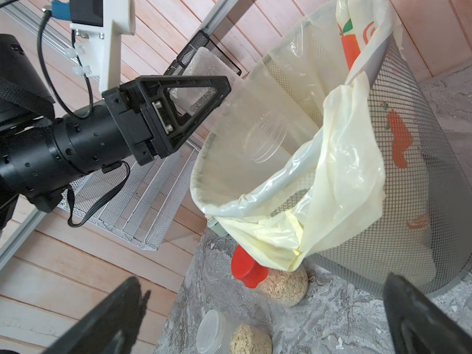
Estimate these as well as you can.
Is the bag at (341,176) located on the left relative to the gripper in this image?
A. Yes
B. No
B.
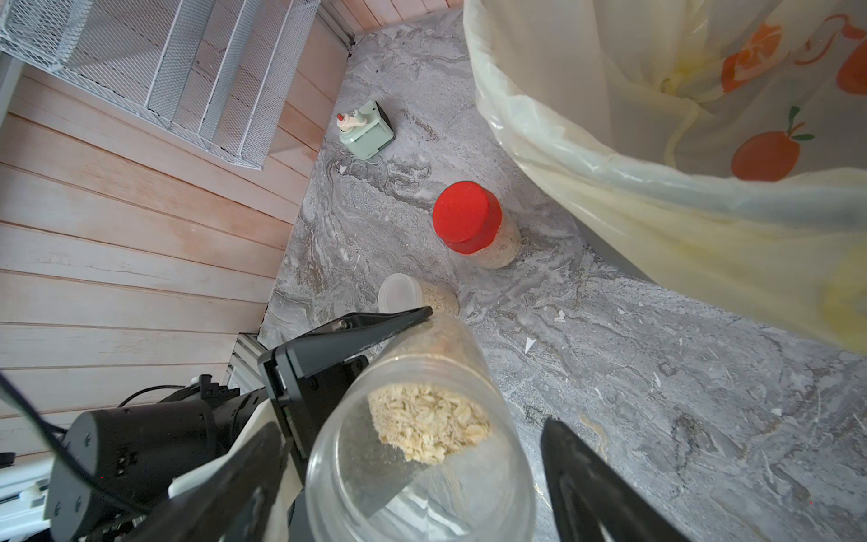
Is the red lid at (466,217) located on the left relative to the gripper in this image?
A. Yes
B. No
B.
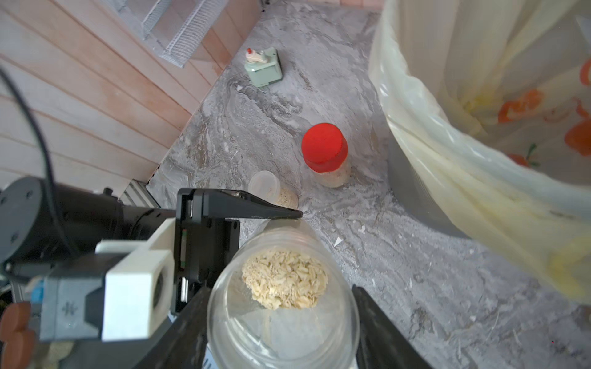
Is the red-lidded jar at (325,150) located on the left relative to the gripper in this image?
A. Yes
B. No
B.
